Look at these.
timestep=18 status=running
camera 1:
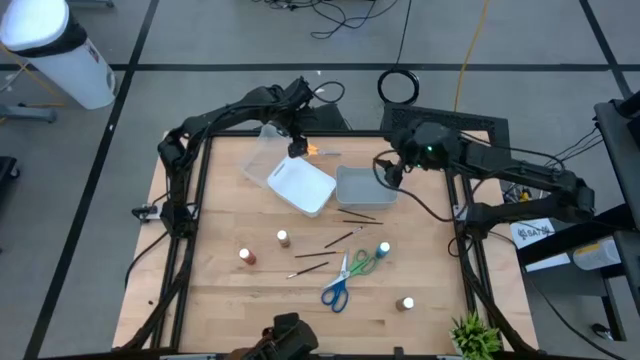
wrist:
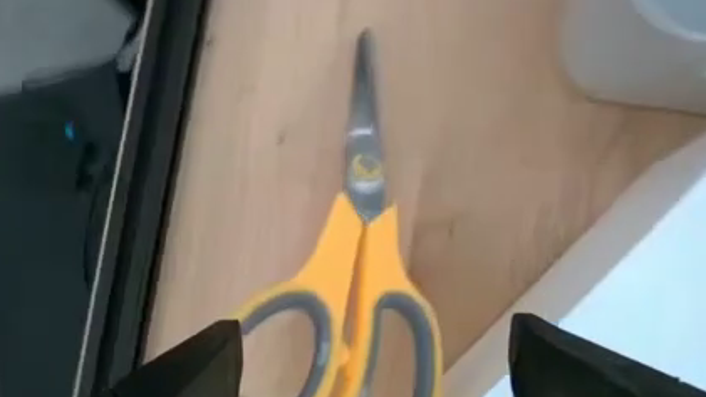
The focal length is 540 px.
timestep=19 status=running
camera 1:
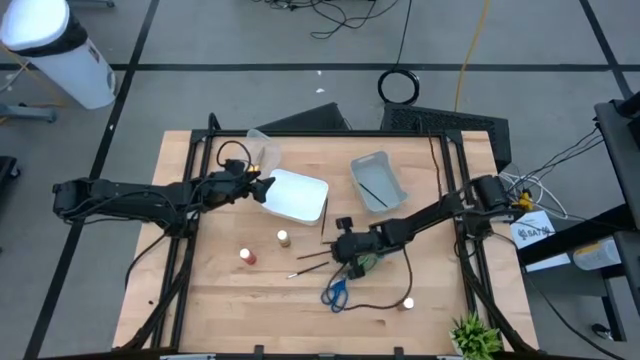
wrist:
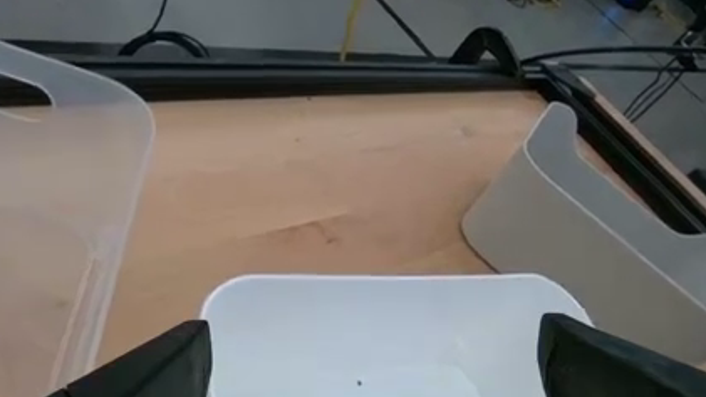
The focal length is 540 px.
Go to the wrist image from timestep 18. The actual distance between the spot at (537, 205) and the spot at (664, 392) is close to 175 mm.
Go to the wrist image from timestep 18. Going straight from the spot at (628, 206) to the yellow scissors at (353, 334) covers 128 mm.
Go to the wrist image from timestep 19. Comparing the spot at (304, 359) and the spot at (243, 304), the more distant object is the spot at (304, 359).
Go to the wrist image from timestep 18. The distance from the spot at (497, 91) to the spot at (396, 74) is 45 mm.
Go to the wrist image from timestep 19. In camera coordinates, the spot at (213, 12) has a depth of 2190 mm.
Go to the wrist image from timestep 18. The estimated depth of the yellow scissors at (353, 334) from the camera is 162 mm.
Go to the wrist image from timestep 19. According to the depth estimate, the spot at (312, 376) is 257 mm from the camera.
